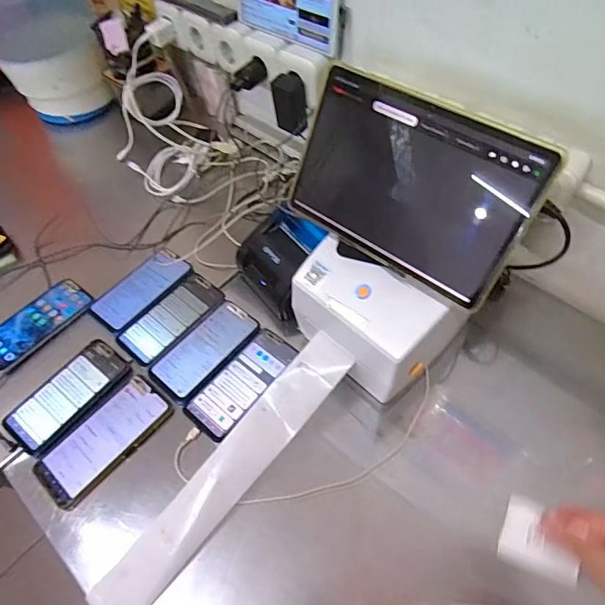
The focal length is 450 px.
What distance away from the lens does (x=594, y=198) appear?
541 millimetres

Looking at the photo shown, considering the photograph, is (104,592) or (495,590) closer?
(104,592)

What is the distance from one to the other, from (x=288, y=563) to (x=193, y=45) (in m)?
0.86

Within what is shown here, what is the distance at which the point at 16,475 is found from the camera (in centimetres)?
57.8

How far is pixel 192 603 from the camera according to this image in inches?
19.24

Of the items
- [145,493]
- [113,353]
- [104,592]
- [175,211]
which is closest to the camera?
[104,592]

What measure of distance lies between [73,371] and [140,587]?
0.30 meters

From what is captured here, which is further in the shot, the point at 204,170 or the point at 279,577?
the point at 204,170

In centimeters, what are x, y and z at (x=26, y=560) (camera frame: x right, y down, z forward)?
(-80.7, 75.5, 132.3)

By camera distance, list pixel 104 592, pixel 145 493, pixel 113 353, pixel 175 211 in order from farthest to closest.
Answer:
1. pixel 175 211
2. pixel 113 353
3. pixel 145 493
4. pixel 104 592

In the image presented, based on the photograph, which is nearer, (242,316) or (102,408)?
(102,408)

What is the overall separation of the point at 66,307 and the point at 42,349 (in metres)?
0.07

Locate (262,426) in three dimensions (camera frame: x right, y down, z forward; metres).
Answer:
(-0.049, 0.152, 0.551)

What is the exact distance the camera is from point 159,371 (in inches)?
25.19

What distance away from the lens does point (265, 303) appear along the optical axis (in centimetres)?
70.2

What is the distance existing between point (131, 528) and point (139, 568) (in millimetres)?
59

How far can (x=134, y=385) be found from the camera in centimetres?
62.3

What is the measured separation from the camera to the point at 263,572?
0.50 m

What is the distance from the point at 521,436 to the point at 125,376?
34.24 inches

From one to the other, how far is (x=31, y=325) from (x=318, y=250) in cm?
45.2

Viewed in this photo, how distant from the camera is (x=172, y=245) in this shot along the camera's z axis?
0.77 meters

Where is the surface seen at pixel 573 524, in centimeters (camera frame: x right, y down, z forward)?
(21.1, 17.3, 35.2)

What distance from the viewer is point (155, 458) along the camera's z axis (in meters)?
0.58
